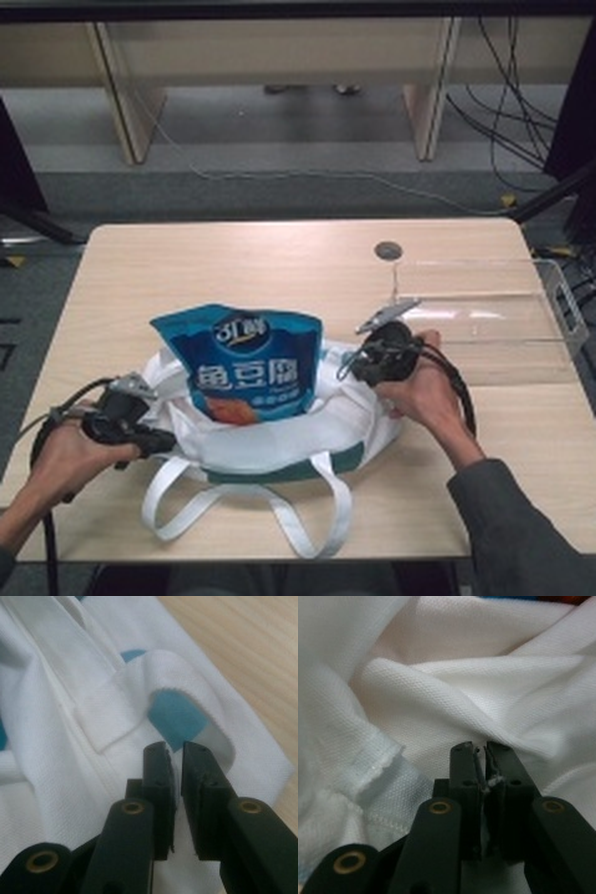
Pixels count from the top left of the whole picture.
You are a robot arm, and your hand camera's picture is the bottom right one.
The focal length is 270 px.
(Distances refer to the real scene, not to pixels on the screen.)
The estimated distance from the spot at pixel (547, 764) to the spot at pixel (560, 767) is 0.9cm.
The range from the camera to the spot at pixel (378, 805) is 8.9cm.
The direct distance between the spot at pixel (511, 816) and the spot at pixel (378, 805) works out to 4.3cm.
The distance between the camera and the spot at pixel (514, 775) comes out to 7.9cm.
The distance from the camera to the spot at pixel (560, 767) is 10.9cm.
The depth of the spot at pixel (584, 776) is 11.4cm.
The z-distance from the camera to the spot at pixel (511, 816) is 7.6cm.
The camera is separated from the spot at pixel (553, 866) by 5.7cm.
